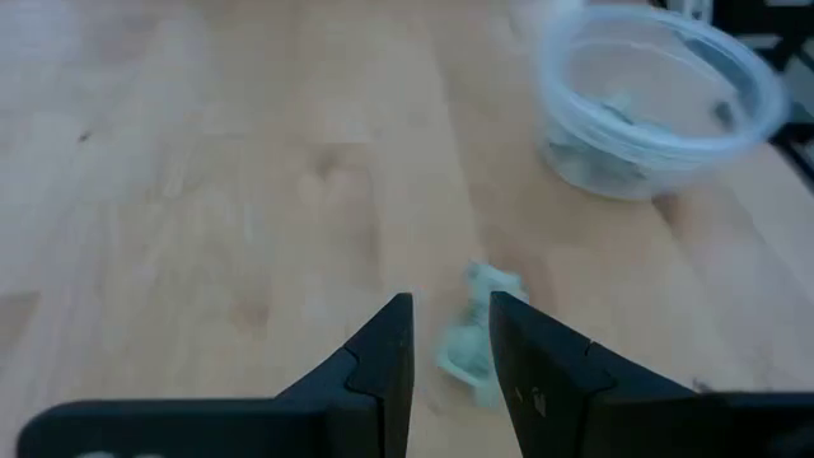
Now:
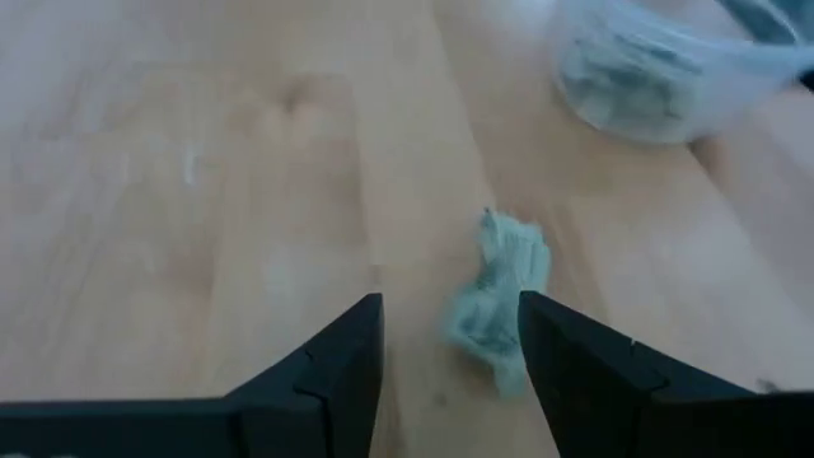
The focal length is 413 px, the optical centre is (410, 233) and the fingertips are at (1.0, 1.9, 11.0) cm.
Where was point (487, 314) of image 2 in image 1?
[471, 346]
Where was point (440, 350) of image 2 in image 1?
[433, 374]
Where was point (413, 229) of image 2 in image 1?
[417, 276]
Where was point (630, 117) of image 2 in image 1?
[605, 179]
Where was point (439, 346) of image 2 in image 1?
[431, 370]
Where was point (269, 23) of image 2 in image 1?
[306, 96]
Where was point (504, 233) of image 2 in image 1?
[488, 281]
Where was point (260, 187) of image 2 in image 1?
[300, 240]
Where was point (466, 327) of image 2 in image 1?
[453, 357]
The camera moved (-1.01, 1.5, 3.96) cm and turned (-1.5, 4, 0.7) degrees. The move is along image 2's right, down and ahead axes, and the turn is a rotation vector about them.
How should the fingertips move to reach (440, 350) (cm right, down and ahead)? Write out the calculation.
Match in image 1: (433, 374)
Lens distortion: small
Corrected for the turn = (433, 374) rotated by (1.5, -4, -0.7) degrees = (406, 362)
Disparity in x = 406 − 440 = -34 px
Pixels from centre = 406 − 410 = -4 px
Depth = (focal length × move right − pixels from centre × move ahead) / disparity = (413 × (-1.01) − (-4) × 3.96) / (-34) = (-417.13 − (-15.84)) / (-34) = -401.29 / (-34) = 11.8 cm
Right of the camera = (x − centre x) × depth / focal length = (440 − 410) × 11.8 / 413 = 0.9 cm
Down from the camera = (y − centre y) × depth / focal length = (350 − 233) × 11.8 / 413 = 3.3 cm
Offset = (right, down, depth) − fingertips = (0.9, 3.3, 11.8) − (1.0, 1.9, 11.0) = (-0.1, 1.4, 0.8) cm
Would the fingertips close on that exact spot? maybe
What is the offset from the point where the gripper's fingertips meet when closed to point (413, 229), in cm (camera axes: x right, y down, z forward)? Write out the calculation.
Match in image 1: (417, 276)
Lens distortion: small
Corrected for the turn = (417, 276) rotated by (1.5, -4, -0.7) degrees = (389, 265)
Disparity in y = 265 − 229 = 36 px
Pixels from centre = 265 − 233 = 32 px
Depth = (focal length × move down − pixels from centre × move ahead) / disparity = (413 × 1.5 − 32 × 3.96) / 36 = (619.5 − 126.72) / 36 = 492.78 / 36 = 13.7 cm
Right of the camera = (x − centre x) × depth / focal length = (413 − 410) × 13.7 / 413 = 0.1 cm
Down from the camera = (y − centre y) × depth / focal length = (229 − 233) × 13.7 / 413 = -0.1 cm
Offset = (right, down, depth) − fingertips = (0.1, -0.1, 13.7) − (1.0, 1.9, 11.0) = (-0.9, -2.0, 2.7) cm
Would the fingertips close on that exact spot? no
